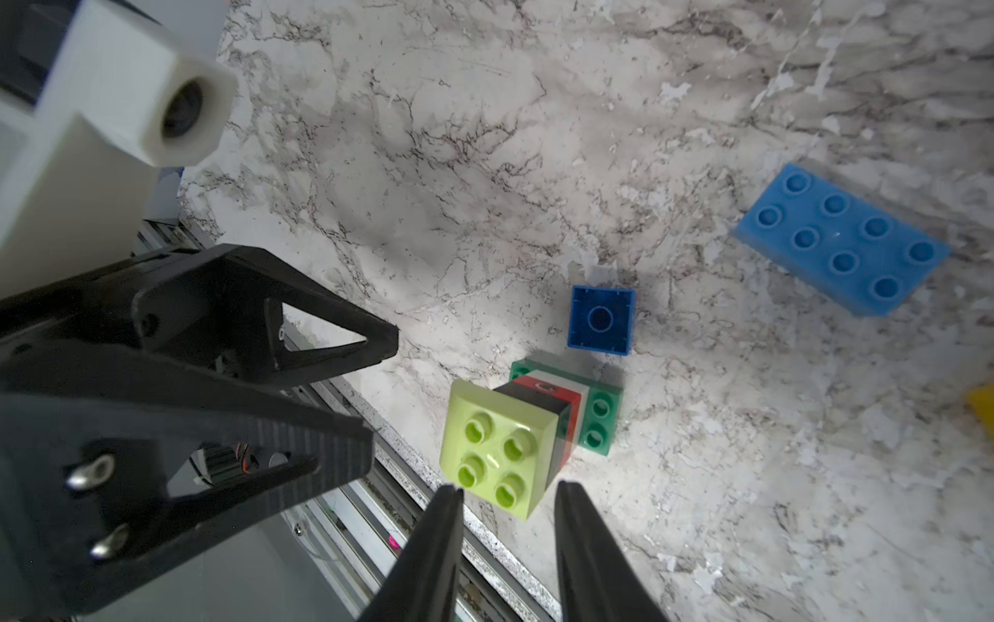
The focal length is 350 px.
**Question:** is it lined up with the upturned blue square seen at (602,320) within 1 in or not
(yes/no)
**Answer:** no

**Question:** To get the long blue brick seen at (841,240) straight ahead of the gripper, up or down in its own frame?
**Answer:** up

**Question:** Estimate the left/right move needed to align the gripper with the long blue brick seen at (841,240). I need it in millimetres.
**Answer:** 142 mm right

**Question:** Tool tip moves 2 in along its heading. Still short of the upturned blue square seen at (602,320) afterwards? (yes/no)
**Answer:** yes

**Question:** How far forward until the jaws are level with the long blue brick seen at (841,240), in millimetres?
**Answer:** roughly 81 mm

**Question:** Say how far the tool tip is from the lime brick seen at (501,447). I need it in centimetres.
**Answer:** roughly 3.0 cm

